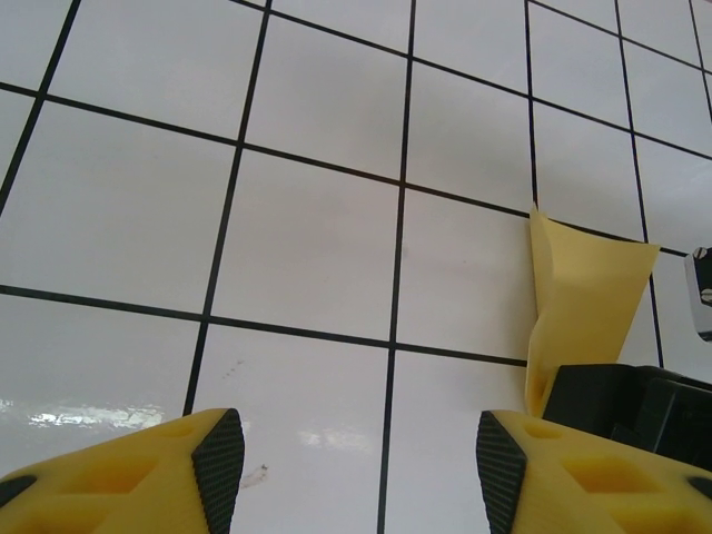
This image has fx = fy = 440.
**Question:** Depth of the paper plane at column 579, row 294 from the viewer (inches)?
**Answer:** Approximately 11.3 inches.

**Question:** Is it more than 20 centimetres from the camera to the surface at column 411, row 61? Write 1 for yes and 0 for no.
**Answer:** 1

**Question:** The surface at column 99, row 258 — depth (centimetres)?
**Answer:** Approximately 21.0 centimetres.

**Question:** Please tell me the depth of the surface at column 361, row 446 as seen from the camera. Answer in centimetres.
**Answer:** Approximately 22.3 centimetres.

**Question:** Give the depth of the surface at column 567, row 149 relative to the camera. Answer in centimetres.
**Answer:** Approximately 32.9 centimetres.

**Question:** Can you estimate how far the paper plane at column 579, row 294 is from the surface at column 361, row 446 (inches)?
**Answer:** Approximately 6.8 inches.

